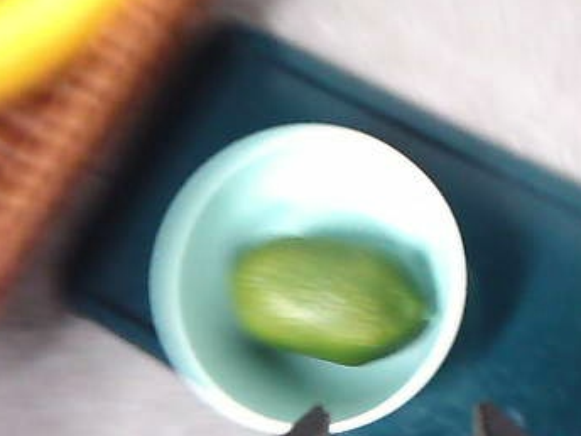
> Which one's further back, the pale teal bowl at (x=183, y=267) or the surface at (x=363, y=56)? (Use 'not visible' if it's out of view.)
The surface at (x=363, y=56)
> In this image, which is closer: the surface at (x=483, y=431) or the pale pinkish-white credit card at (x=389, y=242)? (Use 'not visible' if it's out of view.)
not visible
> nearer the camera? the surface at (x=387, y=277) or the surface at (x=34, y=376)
The surface at (x=387, y=277)
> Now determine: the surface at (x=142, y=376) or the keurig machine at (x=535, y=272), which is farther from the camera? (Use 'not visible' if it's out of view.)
not visible
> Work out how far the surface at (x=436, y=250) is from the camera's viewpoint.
29.7 centimeters
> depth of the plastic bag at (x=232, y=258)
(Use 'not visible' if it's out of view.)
not visible
